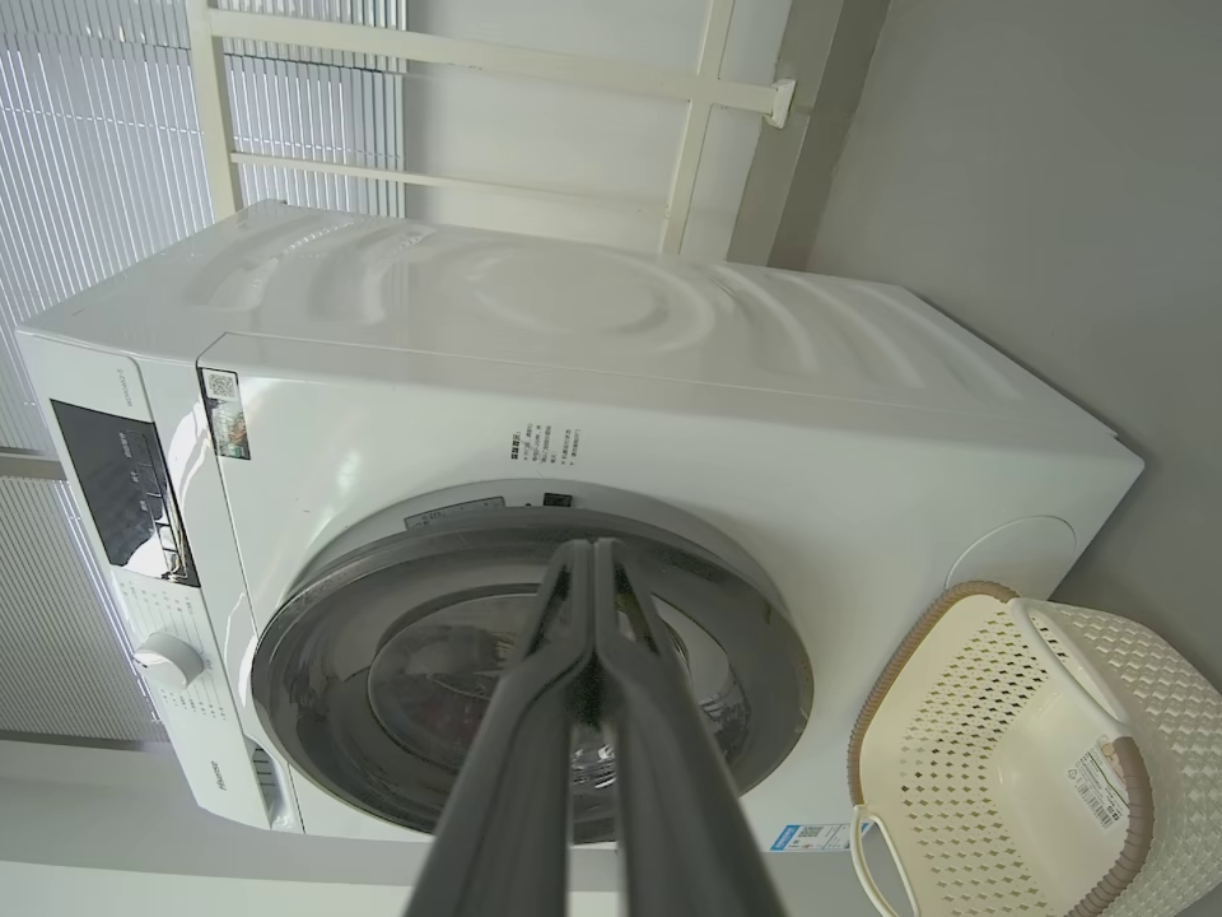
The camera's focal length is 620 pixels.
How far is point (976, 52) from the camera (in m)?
0.647
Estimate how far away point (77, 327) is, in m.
0.404
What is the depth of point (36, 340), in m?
0.399
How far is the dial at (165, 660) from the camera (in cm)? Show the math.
Physical span ~ 5.4 cm
Endpoints: (145, 640), (189, 684)
Span in the image = sqrt((189 - 145)**2 + (684 - 640)**2) = 62 px
Depth = focal length * physical span / span in the image = 620 * 5.4 / 62 = 54.0 cm
